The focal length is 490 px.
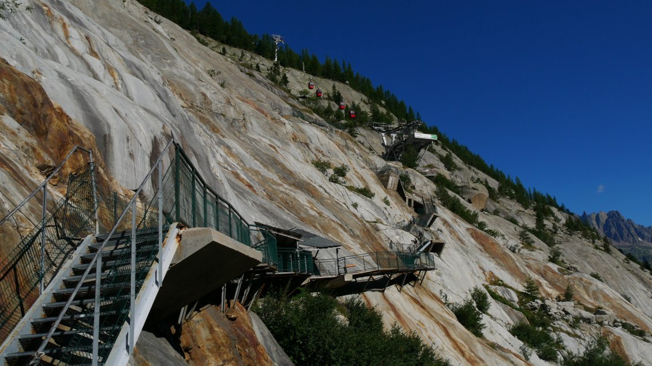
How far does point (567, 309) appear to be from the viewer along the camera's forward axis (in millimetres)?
45438

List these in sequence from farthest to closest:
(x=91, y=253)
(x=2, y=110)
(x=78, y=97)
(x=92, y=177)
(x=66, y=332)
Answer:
1. (x=78, y=97)
2. (x=2, y=110)
3. (x=92, y=177)
4. (x=91, y=253)
5. (x=66, y=332)

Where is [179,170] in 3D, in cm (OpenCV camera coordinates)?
(-256, -22, 863)

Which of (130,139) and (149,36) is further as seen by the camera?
(149,36)

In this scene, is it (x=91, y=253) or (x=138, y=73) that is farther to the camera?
(x=138, y=73)

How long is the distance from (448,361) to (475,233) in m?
31.7

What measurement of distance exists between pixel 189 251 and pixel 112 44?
2725cm

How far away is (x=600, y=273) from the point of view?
228 ft

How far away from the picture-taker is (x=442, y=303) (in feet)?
101

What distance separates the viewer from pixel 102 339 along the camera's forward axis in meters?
6.69

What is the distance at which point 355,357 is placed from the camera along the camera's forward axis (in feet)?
55.3

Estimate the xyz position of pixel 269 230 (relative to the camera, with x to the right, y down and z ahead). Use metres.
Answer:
(-2.21, 1.86, 19.42)

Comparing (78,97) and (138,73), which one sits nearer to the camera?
(78,97)

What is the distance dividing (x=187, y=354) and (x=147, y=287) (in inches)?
183

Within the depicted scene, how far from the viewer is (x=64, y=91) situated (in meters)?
16.1

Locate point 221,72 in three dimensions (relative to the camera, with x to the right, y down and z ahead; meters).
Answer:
(-12.05, -12.68, 56.91)

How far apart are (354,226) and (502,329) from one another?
482 inches

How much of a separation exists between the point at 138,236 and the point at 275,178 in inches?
961

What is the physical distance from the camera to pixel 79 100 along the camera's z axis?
16328 millimetres

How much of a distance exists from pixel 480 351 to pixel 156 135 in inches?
788

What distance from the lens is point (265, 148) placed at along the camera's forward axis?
3797 centimetres

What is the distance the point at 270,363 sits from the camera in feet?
45.2

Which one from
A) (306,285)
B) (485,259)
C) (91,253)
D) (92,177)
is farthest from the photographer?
(485,259)
